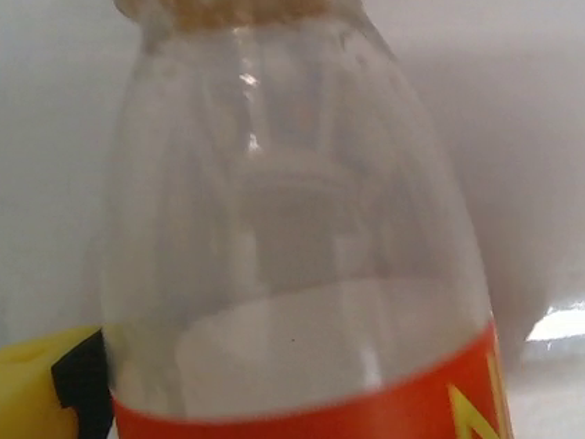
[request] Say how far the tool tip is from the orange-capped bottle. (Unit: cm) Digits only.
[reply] 2.8
